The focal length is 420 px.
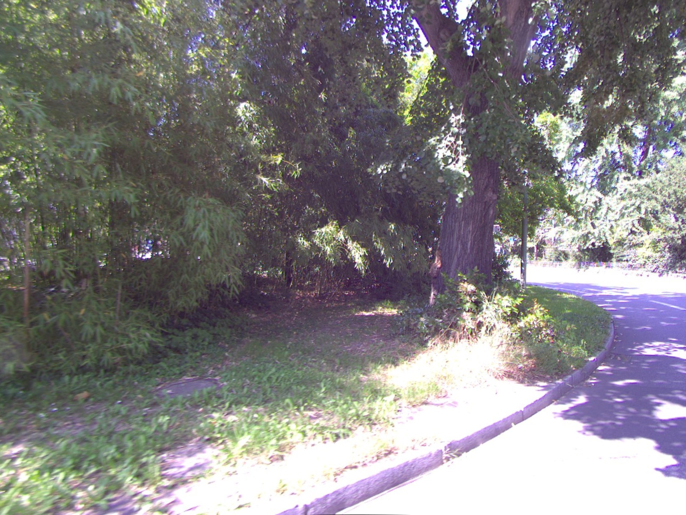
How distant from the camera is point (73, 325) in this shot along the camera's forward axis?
4.14m

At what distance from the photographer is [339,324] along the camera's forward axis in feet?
23.1

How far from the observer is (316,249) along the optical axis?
30.3ft

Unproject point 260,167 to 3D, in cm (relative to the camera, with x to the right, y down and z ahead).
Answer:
(-174, -184, 904)

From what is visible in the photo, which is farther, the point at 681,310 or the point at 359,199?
the point at 681,310

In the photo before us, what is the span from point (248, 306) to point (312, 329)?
215 cm

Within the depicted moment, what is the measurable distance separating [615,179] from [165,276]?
38630mm

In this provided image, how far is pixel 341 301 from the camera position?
9.98m

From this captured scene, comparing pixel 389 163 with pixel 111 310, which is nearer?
pixel 111 310

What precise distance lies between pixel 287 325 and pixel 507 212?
11377mm

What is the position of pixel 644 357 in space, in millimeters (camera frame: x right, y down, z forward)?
(4775, 1518, 6494)

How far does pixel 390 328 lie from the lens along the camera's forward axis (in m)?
6.47

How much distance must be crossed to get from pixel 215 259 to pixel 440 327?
9.88 ft

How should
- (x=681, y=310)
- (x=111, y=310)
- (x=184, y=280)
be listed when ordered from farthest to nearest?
(x=681, y=310) > (x=184, y=280) > (x=111, y=310)

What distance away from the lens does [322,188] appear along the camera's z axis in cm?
970

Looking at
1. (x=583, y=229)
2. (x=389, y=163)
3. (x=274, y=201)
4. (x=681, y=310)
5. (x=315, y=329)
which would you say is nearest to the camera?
(x=315, y=329)

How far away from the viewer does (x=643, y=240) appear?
3197 centimetres

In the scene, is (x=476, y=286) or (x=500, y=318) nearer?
(x=500, y=318)

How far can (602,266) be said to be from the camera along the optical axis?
120ft

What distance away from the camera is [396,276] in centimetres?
1177

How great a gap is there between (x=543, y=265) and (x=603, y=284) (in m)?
26.8

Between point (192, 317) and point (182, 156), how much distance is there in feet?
7.78

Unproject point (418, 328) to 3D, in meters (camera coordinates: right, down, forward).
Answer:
(1.04, 0.94, 5.77)
